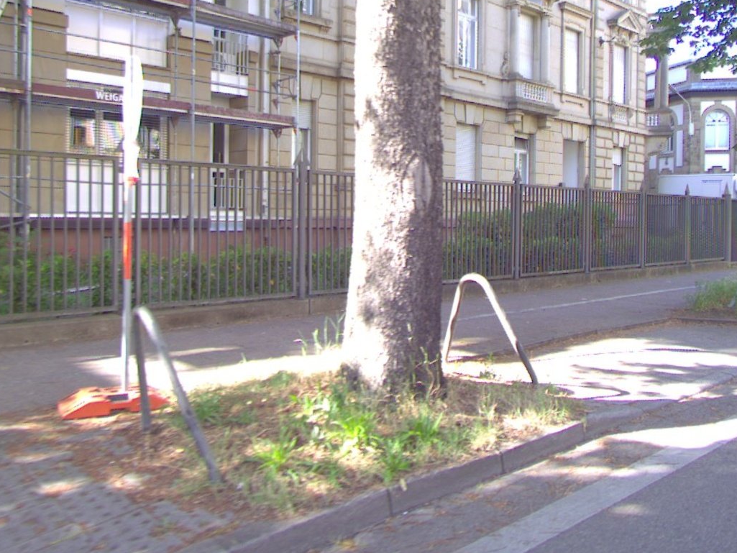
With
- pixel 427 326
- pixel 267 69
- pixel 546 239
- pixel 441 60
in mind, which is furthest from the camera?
pixel 267 69

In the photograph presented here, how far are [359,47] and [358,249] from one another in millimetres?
1369

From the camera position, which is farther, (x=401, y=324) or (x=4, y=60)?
(x=4, y=60)

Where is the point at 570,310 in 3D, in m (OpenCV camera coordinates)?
(3.02, 0.47, 10.76)

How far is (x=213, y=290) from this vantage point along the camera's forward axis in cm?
950

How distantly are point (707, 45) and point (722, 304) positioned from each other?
5.06m

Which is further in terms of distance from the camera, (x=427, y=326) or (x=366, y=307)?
(x=427, y=326)

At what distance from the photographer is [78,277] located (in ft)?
25.7

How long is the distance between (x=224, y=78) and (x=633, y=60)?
18.9 meters

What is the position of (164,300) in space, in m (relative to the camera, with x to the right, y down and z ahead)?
(-2.81, 0.30, 9.86)

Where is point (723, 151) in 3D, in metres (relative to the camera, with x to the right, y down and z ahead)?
(18.71, -6.37, 37.33)

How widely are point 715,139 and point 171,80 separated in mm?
32297

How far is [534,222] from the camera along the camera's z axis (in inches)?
609

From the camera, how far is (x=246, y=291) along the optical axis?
37.4 feet

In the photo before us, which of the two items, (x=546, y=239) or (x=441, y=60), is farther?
(x=546, y=239)

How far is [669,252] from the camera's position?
58.7 feet

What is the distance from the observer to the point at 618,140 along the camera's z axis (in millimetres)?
27196

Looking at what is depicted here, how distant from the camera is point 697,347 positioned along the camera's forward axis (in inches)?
333

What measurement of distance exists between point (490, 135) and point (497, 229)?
9.76 meters

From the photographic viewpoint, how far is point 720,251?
19.9 m

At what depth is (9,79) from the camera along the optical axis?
1148 cm

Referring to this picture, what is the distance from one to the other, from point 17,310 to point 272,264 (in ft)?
11.1

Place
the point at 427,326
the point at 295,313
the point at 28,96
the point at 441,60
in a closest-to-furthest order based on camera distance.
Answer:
the point at 441,60 < the point at 427,326 < the point at 295,313 < the point at 28,96
